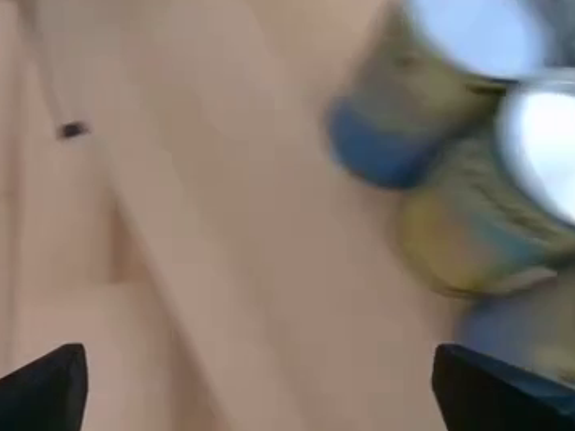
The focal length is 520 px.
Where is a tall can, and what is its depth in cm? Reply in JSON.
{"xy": [468, 42], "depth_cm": 20.2}
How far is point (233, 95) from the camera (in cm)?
29.3
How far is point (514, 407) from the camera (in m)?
0.081
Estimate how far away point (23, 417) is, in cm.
7.7
